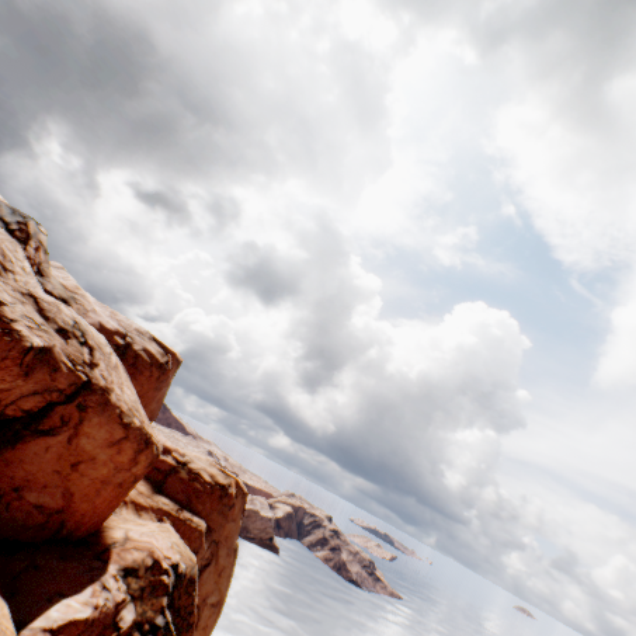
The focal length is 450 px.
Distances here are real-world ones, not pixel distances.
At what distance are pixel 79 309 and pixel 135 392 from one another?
24.6 feet

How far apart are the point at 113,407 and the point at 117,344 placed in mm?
7859

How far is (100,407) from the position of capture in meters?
31.0

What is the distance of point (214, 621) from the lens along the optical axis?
51.1 m

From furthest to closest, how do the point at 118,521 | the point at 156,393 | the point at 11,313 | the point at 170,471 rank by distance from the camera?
1. the point at 170,471
2. the point at 156,393
3. the point at 118,521
4. the point at 11,313

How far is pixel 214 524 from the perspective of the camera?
50038 millimetres

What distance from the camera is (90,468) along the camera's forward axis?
101 ft

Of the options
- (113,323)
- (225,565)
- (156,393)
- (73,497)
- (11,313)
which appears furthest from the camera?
(225,565)

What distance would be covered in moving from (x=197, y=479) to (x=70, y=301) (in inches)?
959

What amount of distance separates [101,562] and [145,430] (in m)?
8.24

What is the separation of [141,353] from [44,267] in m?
9.93

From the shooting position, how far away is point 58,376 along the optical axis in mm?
28146

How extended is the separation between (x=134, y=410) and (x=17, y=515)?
8.44 metres

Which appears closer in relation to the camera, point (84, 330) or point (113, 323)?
point (84, 330)

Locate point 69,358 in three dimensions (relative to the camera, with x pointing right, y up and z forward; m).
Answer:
(-15.08, -2.52, 29.57)

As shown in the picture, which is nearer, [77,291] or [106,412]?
[106,412]

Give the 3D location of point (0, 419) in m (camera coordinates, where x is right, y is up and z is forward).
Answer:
(-16.98, -5.49, 26.48)

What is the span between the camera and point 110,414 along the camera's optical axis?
1239 inches

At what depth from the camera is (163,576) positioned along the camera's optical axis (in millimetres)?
30739

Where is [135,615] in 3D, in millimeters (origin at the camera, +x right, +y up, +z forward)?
(-10465, -17429, 27897)

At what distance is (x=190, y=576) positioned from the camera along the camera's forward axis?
110 feet

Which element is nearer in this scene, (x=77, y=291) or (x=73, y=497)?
(x=73, y=497)

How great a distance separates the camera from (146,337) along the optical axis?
1666 inches
